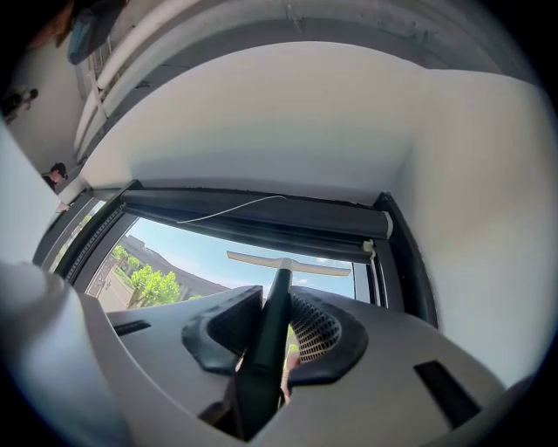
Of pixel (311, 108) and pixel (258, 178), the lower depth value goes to pixel (311, 108).
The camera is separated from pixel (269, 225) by 23.0 cm.
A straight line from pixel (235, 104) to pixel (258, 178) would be 16.7 cm long.
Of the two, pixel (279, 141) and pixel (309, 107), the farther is pixel (279, 141).
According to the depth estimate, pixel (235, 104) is 19.3 cm from the camera.
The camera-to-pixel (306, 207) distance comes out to 22.6 cm.
